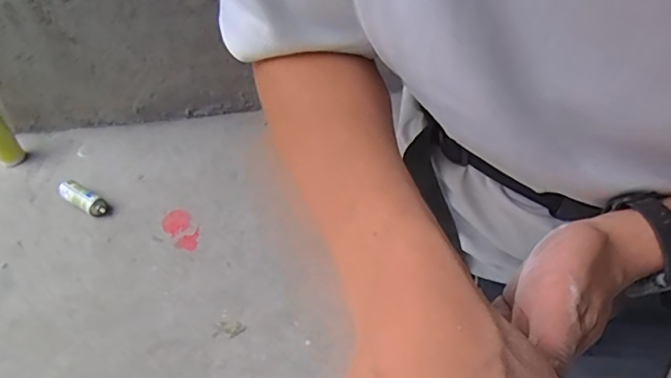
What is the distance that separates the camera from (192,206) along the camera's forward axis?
1678mm

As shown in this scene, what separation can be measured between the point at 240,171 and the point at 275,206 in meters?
0.236

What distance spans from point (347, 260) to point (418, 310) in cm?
4.9

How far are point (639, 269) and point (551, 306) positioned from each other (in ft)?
0.214

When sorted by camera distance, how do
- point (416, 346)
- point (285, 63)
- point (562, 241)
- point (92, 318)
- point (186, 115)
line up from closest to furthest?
point (416, 346), point (562, 241), point (285, 63), point (92, 318), point (186, 115)

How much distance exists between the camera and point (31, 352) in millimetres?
1313

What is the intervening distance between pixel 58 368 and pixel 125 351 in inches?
6.16

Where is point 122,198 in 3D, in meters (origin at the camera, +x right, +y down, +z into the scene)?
(-0.683, 0.030, 1.686)

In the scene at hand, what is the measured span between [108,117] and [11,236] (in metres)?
0.566

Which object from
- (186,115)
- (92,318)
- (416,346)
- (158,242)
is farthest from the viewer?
(186,115)

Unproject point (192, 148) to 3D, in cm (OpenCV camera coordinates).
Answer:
(-51.4, -14.6, 189.1)

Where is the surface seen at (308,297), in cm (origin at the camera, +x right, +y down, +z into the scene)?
(-7.1, 28.4, 137.9)

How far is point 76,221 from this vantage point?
1.601 meters

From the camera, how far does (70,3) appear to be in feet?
5.539

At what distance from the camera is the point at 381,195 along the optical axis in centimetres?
26.7

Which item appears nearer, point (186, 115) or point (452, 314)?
point (452, 314)

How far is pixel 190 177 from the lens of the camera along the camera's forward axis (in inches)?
70.26

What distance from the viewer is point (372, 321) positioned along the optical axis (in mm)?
237

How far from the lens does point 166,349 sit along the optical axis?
4.350ft

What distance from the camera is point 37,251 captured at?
153.6 cm

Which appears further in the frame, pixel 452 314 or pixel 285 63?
pixel 285 63

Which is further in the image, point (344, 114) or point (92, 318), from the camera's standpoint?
point (92, 318)

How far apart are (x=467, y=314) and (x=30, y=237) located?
165.7cm
